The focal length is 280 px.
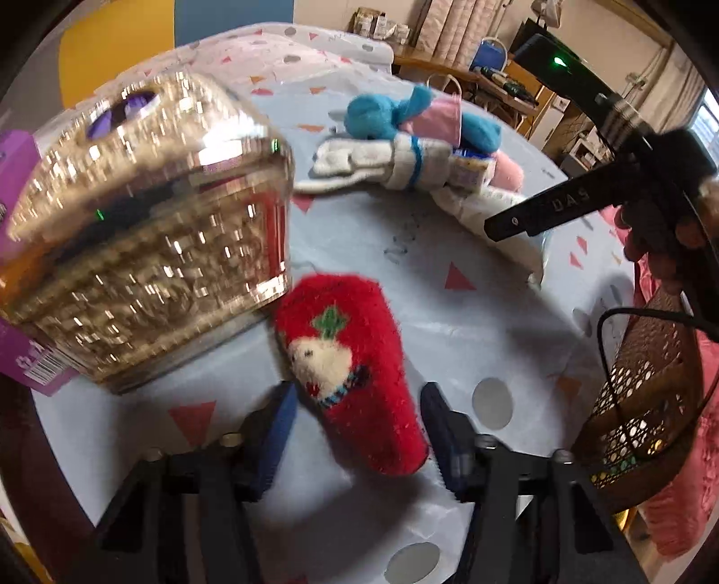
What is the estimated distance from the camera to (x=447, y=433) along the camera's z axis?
0.276 ft

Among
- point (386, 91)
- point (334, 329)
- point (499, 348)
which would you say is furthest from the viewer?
point (386, 91)

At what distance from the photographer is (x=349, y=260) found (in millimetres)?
175

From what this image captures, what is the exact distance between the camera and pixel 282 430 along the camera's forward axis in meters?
0.096

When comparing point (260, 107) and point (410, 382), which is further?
point (260, 107)

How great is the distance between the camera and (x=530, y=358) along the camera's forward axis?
0.543 feet

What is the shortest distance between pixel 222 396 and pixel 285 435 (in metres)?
0.046

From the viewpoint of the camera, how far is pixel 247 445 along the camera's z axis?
0.075 metres

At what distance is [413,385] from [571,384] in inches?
5.49

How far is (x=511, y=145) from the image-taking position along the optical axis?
1.215ft

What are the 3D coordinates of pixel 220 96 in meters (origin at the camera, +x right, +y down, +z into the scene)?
(-0.059, -0.094, 0.081)

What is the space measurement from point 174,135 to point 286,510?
157 millimetres

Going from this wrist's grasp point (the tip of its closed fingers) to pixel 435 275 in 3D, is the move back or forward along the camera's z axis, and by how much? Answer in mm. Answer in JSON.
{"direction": "forward", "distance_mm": 53}

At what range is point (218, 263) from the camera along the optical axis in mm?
94

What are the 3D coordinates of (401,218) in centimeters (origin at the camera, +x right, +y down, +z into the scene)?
(3.5, -7.5, 20.6)

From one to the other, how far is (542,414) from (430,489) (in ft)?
0.311

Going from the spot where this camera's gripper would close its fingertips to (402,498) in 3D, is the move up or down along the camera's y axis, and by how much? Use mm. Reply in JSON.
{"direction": "down", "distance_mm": 57}

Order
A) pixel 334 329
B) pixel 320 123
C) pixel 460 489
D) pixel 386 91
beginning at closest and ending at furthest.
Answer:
pixel 460 489 < pixel 334 329 < pixel 320 123 < pixel 386 91

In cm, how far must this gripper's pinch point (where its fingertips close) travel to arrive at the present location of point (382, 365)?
3.3

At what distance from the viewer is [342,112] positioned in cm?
28.8

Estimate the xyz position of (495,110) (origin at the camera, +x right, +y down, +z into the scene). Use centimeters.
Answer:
(97.2, -142.8, 136.1)

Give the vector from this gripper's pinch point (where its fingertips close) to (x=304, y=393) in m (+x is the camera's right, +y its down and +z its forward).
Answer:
(-0.026, 0.005, 0.000)

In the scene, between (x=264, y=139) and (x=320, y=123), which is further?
(x=320, y=123)

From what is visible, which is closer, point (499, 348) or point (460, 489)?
point (460, 489)

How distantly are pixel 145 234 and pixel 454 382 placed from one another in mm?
159

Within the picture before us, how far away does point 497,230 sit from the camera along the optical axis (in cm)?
16.6

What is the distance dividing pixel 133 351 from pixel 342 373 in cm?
9.6
